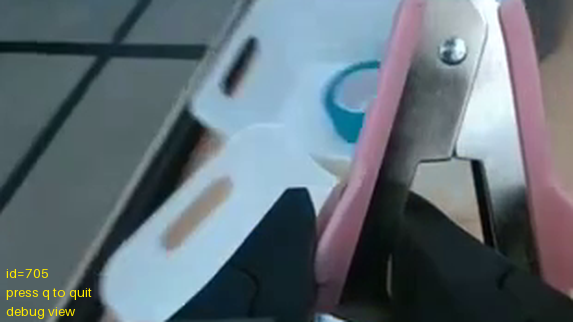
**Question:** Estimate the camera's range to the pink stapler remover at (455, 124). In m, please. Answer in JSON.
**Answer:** {"estimate_m": 0.10}

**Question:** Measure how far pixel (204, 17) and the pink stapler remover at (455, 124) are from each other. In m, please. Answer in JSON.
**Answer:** {"estimate_m": 2.15}

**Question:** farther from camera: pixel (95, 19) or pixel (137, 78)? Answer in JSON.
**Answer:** {"estimate": "pixel (95, 19)"}

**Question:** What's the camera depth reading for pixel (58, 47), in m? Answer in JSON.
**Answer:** {"estimate_m": 2.42}

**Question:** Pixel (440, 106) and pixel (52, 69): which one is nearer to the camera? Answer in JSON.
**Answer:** {"estimate": "pixel (440, 106)"}

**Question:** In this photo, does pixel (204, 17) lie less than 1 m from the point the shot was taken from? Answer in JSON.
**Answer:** {"estimate": false}

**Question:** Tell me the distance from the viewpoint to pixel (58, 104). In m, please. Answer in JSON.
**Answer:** {"estimate_m": 2.16}

